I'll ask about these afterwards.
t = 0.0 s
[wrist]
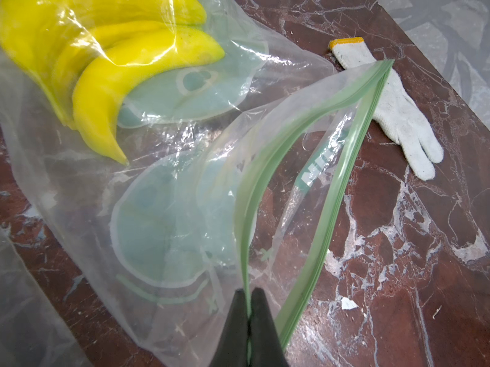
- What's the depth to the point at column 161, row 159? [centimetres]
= 17.4
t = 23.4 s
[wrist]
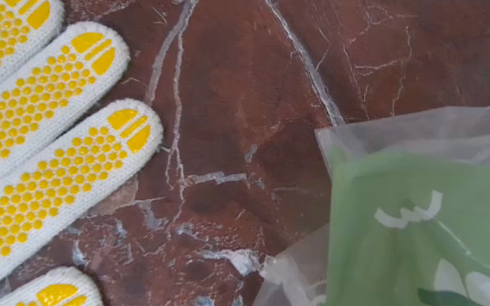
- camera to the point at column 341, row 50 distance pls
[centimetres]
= 18.5
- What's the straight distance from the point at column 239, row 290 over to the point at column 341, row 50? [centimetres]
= 11.4
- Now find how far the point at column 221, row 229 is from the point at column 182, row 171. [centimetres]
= 2.9
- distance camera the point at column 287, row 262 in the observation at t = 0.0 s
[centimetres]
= 17.6
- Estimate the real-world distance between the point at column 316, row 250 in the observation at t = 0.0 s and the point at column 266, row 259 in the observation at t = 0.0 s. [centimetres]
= 5.0
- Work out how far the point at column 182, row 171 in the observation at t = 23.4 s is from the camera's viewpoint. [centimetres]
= 18.1
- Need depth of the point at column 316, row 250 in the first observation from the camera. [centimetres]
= 18.6
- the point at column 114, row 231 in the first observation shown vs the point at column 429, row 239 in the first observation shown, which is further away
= point at column 429, row 239 in the first observation shown
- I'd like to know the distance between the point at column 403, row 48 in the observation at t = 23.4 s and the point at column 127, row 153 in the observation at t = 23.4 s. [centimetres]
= 13.5
